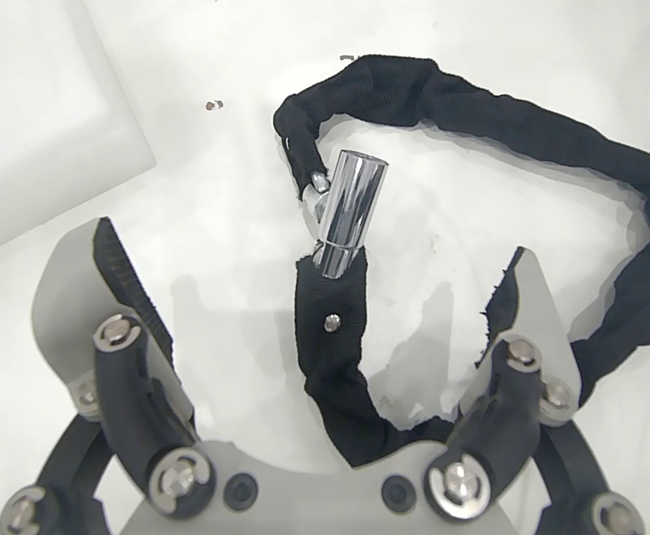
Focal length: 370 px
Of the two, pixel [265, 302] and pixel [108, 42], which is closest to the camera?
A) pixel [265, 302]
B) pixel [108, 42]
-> A
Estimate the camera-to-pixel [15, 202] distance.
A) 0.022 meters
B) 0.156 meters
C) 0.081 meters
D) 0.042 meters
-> B
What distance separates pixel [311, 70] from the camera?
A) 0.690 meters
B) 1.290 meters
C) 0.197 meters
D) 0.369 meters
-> C
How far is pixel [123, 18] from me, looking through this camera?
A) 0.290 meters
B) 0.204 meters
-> B
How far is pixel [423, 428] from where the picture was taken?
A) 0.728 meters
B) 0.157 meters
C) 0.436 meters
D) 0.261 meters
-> B
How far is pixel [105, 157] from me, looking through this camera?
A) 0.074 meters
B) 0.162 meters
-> B
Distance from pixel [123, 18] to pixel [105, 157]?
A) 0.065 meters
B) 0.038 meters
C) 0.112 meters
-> C
